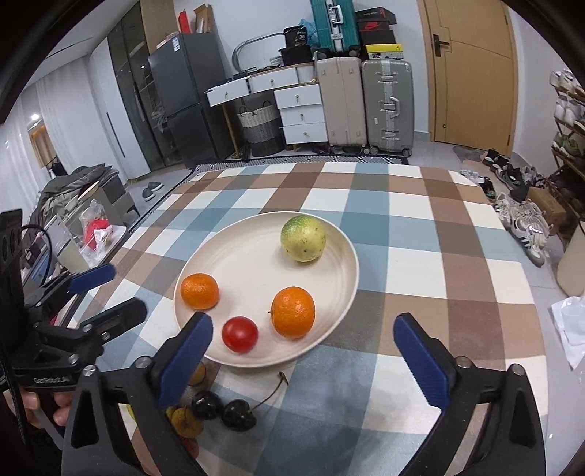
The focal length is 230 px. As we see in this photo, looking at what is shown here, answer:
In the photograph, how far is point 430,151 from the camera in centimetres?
168.7

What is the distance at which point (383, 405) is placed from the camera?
6.01 inches

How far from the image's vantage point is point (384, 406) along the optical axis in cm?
15.1

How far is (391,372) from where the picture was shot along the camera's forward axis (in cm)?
17.3

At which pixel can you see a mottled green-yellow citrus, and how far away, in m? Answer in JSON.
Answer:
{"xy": [302, 238], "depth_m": 0.247}

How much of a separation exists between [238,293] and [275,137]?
2091 mm

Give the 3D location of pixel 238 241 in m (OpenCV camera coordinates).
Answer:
(-0.096, -0.018, 0.322)

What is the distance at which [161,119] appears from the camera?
2.05 metres

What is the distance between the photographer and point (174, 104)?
1.74 m

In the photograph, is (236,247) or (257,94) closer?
(236,247)

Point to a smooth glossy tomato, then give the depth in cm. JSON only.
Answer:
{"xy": [240, 334], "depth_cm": 19.1}

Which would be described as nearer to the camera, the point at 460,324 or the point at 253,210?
the point at 460,324

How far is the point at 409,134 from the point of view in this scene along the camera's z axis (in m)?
1.47

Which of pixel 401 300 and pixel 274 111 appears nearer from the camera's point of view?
pixel 401 300

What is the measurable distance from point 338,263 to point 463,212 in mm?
248

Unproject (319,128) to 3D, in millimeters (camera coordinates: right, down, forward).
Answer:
(140, -1081, 1739)

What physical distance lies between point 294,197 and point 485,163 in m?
2.09

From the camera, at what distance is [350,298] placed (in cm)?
20.3

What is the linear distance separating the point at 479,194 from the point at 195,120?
97.67 inches
